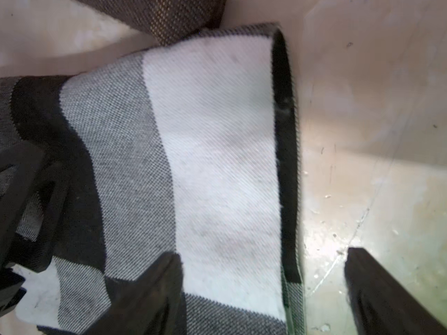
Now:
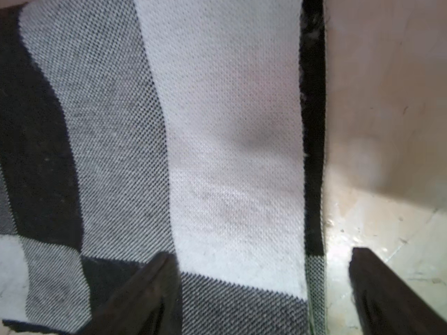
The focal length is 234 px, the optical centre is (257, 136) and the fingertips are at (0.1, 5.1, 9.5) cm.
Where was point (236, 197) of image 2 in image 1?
[227, 236]
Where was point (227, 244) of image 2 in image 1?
[220, 274]
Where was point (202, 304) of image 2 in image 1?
[202, 320]
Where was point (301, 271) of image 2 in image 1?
[279, 298]
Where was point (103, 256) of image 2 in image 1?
[123, 278]
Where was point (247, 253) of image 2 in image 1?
[236, 282]
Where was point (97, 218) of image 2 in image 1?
[117, 246]
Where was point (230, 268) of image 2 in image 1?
[224, 292]
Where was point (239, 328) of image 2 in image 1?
out of view
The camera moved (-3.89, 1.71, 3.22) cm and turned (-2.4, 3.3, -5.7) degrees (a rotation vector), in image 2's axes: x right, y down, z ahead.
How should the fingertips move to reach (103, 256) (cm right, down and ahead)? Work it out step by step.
Same point in image 1: (123, 278)
Lens distortion: small
Corrected for the turn = (123, 278) rotated by (2.4, -3.3, 5.7) degrees = (95, 255)
Disparity in x = 95 - 103 = -8 px, too small to triangulate
Estimated depth ≈ 16.0 cm
Right of the camera ≈ -10.6 cm
Down from the camera ≈ 7.7 cm
From the fingertips = (right, down, depth) - fingertips = (-10.6, 7.7, 16.0) - (0.1, 5.1, 9.5) = (-10.7, 2.6, 6.5) cm
Between the fingers? no
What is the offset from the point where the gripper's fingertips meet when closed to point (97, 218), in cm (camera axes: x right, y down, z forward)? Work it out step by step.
Same point in image 1: (117, 246)
Lens distortion: small
Corrected for the turn = (117, 246) rotated by (2.4, -3.3, 5.7) degrees = (91, 223)
Disparity in x = 91 - 97 = -6 px, too small to triangulate
Estimated depth ≈ 15.3 cm
Right of the camera ≈ -10.5 cm
Down from the camera ≈ 5.0 cm
From the fingertips = (right, down, depth) - fingertips = (-10.5, 5.0, 15.3) - (0.1, 5.1, 9.5) = (-10.6, -0.1, 5.8) cm
Between the fingers? no
